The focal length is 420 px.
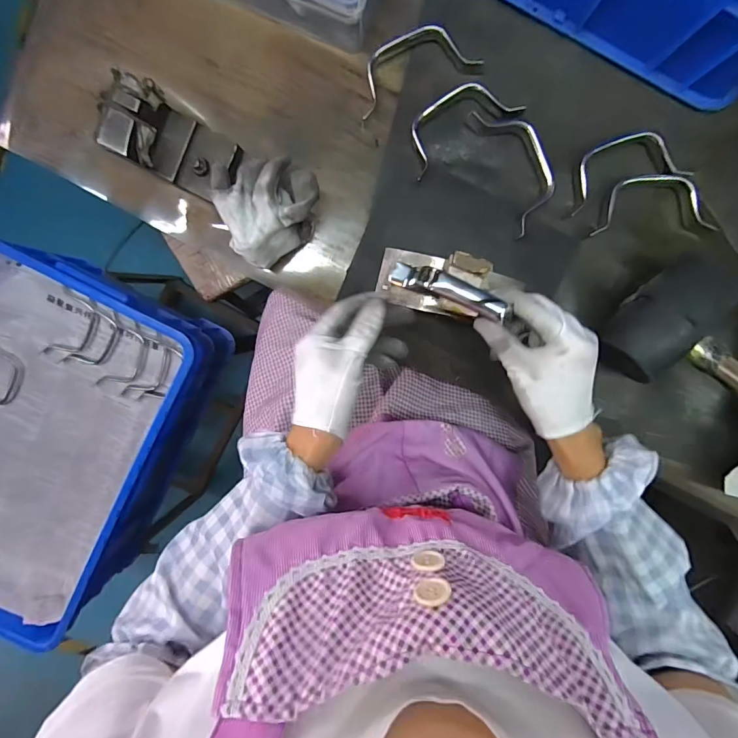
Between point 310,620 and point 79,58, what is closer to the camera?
point 310,620

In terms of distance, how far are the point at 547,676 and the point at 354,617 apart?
0.319ft

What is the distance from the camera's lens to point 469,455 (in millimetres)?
427

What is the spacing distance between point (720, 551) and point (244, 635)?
5.233ft

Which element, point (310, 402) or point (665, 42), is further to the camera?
point (665, 42)

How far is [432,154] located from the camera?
0.424m

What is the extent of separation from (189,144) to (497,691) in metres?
0.488

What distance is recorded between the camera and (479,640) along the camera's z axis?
7.77 inches

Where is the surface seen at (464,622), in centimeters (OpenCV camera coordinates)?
(4.6, 12.3, 20.1)

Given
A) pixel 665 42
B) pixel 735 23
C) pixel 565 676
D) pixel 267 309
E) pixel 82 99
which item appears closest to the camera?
pixel 565 676

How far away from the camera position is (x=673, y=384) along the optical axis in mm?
487

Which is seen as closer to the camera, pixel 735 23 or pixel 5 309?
pixel 735 23

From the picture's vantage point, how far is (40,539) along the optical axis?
0.691m

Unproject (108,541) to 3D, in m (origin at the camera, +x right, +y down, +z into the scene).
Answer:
(-0.375, 0.248, 0.597)

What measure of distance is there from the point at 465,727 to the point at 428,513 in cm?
13.1

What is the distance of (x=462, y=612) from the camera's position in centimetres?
20.5

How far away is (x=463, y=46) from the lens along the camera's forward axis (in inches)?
17.00

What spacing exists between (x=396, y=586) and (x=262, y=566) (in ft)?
0.263

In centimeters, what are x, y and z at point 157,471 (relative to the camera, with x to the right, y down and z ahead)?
(-34.8, 16.8, 68.2)

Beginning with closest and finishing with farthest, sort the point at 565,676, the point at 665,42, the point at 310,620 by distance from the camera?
the point at 565,676 < the point at 310,620 < the point at 665,42

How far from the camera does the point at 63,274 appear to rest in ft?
1.833

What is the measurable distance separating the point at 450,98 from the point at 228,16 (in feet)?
0.769

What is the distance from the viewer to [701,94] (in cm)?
40.3
